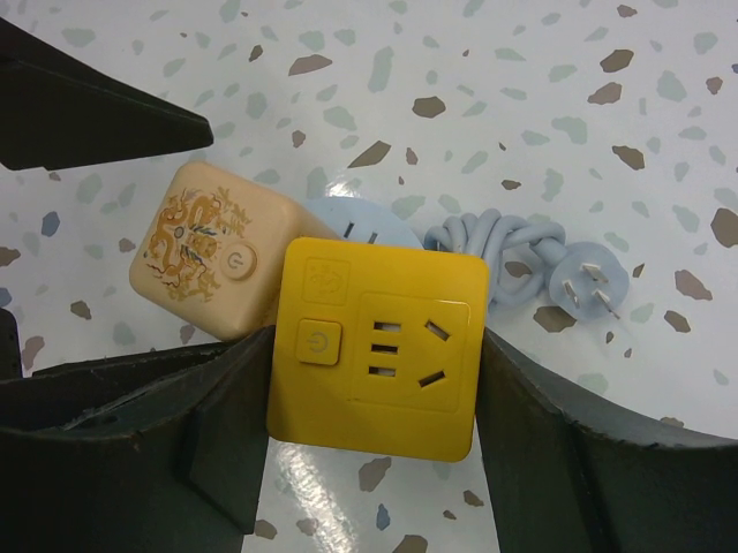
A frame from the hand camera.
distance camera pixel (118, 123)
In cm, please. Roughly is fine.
16 centimetres
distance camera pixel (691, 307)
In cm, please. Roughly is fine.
23 centimetres
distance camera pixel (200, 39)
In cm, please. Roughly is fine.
29 centimetres
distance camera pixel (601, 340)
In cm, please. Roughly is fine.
23 centimetres
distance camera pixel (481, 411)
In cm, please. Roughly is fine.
13 centimetres
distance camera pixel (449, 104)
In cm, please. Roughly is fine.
27 centimetres
